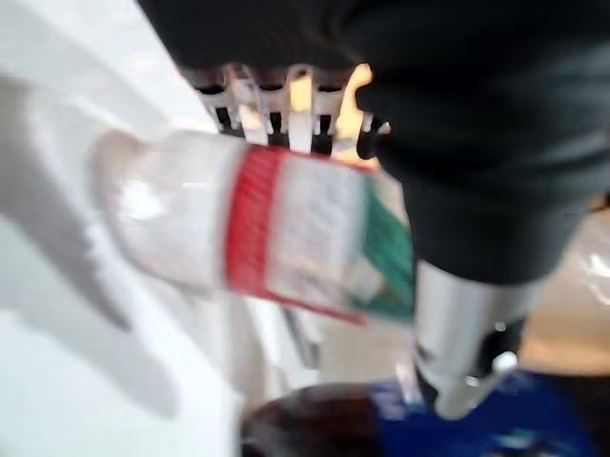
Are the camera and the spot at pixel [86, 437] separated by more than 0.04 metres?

yes

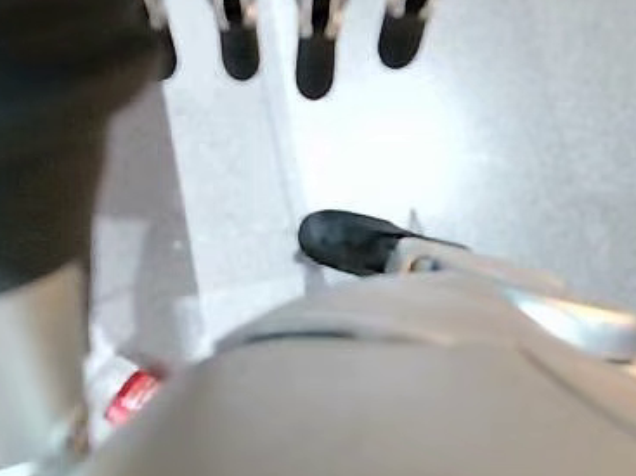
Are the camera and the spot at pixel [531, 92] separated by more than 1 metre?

no

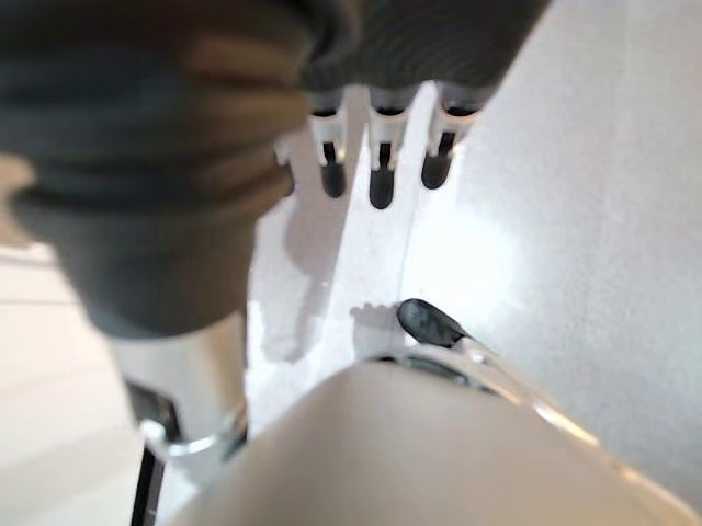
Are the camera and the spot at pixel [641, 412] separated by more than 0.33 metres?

yes

